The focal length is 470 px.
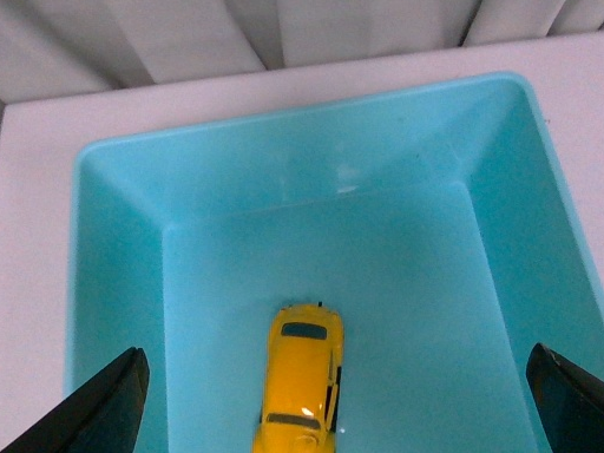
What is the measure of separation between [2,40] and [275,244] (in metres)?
0.229

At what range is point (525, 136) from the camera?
0.257 metres

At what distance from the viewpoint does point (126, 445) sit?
0.286 ft

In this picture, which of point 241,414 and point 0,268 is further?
point 0,268

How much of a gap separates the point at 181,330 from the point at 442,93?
0.218m

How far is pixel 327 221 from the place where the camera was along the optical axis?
0.336 metres

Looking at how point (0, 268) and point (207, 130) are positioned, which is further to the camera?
point (0, 268)

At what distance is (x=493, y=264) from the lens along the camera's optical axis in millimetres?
311

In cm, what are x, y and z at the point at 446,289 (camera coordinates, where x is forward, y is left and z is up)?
(31.3, -9.6, -4.2)

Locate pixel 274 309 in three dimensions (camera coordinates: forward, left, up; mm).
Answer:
(314, 19, -56)

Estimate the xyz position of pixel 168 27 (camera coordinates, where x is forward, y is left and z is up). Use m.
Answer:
(0.311, 0.088, 0.130)

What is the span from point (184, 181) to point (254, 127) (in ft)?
0.216

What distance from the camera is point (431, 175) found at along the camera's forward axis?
33.0cm

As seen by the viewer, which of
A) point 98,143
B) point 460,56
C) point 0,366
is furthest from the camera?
point 460,56

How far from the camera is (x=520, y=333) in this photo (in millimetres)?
283

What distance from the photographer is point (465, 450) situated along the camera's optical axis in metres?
0.274

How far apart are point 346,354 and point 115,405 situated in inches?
9.16

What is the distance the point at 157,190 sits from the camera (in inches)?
11.86

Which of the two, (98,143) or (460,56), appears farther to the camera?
(460,56)

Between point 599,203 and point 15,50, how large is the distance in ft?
1.376

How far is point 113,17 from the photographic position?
305 millimetres

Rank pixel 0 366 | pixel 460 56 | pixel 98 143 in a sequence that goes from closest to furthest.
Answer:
pixel 98 143 → pixel 0 366 → pixel 460 56
